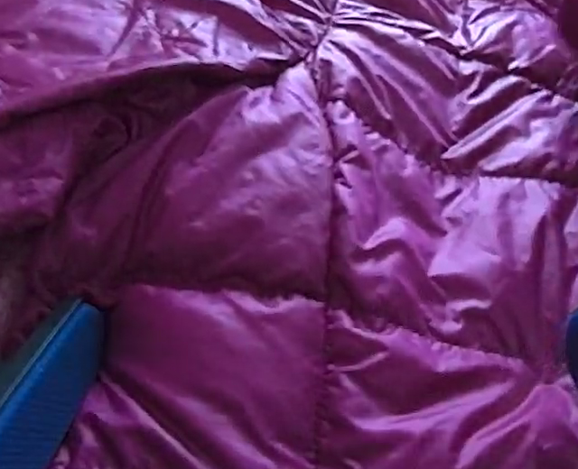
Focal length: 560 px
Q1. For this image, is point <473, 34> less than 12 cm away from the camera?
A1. no

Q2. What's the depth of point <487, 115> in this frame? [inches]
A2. 6.9 in

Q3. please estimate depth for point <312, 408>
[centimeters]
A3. 9.8 cm

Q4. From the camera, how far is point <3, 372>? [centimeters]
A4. 8.3 cm

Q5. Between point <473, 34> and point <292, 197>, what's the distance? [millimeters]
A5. 138 mm

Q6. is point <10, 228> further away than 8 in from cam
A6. no

